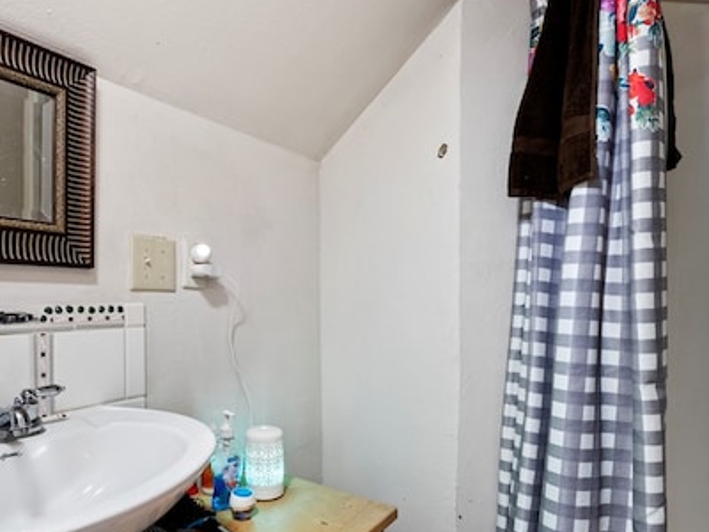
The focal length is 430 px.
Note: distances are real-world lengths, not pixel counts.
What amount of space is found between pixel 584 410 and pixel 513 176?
536 millimetres

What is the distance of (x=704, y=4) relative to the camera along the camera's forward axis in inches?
55.7

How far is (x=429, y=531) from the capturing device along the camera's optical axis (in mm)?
1225

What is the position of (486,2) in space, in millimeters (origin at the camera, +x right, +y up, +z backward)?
(330, 693, -1289)

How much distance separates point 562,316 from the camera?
101 cm

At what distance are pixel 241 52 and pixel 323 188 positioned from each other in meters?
0.56

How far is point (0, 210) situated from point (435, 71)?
112 centimetres

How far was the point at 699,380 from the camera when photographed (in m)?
1.32

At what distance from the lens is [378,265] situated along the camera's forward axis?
4.49 feet

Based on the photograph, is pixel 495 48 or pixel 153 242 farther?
pixel 495 48

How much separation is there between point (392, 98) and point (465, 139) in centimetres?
28

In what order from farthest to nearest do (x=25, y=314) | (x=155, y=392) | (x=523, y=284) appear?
(x=523, y=284) > (x=155, y=392) > (x=25, y=314)

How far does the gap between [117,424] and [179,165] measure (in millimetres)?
618

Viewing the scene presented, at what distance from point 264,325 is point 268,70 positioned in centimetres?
68

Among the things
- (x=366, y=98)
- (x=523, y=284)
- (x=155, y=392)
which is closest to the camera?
(x=155, y=392)

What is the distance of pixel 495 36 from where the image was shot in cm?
129

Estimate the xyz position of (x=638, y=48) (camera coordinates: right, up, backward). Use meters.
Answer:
(0.54, 0.42, -1.00)

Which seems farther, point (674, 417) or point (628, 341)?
point (674, 417)

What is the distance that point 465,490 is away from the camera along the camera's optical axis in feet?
3.93

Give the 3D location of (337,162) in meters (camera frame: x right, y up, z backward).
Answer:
(-0.07, 0.34, -1.48)

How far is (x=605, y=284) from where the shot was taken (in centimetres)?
102

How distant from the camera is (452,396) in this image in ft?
3.97
